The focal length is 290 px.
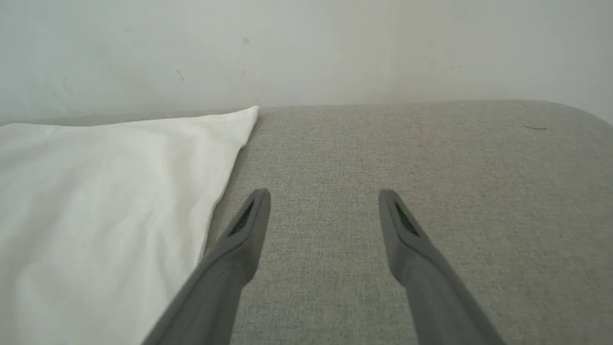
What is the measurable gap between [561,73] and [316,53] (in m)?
0.37

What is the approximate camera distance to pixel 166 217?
0.667ft

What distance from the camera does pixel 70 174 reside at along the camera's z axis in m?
0.25

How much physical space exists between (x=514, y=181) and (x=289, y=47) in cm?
33.9

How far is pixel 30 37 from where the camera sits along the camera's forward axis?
0.46 m

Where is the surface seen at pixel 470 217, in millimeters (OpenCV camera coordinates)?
(109, 30, 186)

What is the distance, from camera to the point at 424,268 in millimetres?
74

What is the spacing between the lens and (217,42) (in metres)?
0.43

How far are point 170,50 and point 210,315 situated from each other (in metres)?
0.48

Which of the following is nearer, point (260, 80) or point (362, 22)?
point (362, 22)

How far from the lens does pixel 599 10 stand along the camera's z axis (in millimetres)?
325

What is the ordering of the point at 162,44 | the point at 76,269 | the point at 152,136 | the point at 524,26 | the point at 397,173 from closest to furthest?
the point at 76,269
the point at 397,173
the point at 152,136
the point at 524,26
the point at 162,44

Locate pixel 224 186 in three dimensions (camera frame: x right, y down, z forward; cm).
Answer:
(-6.2, 1.0, 22.1)

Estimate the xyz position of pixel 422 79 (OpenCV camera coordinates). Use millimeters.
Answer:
(179, -143, 427)

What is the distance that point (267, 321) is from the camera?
149 millimetres

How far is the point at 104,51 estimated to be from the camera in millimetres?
460

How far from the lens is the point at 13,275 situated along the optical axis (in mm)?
177

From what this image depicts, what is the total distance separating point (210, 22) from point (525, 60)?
458mm

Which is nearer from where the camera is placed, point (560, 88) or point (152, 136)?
point (152, 136)

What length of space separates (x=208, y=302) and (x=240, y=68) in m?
0.44

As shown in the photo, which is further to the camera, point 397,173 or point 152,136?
point 152,136

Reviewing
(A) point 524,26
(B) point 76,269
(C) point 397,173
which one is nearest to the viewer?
(B) point 76,269

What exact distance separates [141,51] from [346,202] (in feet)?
1.43
